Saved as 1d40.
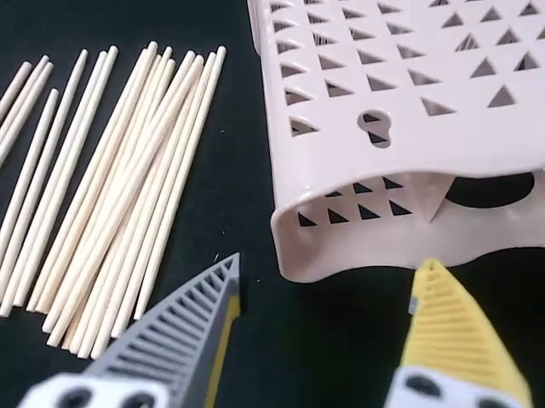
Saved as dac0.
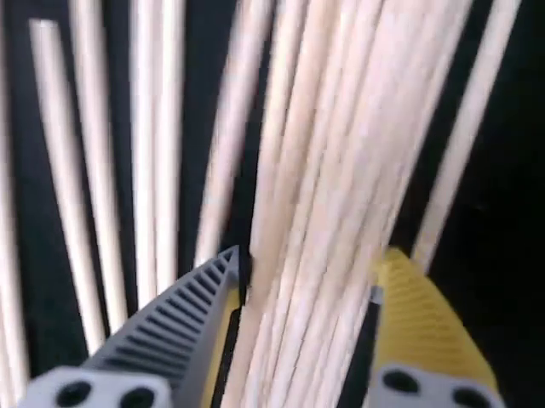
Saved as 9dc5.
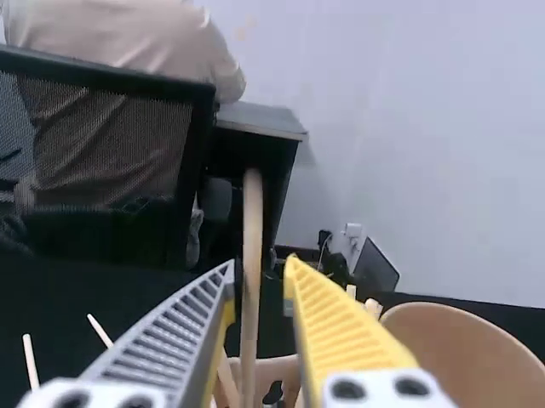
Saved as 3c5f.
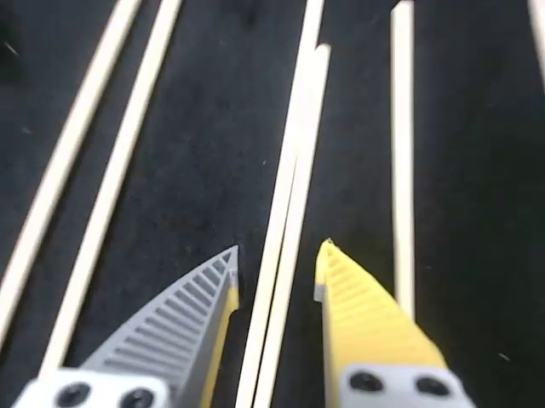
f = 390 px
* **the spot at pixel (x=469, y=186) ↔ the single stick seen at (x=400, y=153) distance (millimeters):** 30
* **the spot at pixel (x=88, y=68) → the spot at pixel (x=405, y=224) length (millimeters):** 135
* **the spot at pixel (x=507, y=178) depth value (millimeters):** 152
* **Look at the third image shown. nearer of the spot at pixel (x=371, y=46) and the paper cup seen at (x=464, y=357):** paper cup seen at (x=464, y=357)
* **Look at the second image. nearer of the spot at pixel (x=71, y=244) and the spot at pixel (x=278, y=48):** spot at pixel (x=278, y=48)
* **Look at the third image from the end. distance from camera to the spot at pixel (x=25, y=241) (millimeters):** 119
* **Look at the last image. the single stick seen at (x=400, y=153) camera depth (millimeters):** 150
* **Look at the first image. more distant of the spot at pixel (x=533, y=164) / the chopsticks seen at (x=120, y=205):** chopsticks seen at (x=120, y=205)
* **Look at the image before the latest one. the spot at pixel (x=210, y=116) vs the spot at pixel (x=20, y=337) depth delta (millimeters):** 286
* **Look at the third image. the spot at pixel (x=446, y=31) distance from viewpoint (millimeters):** 1033
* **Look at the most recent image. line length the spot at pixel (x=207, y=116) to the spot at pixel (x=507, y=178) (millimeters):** 119
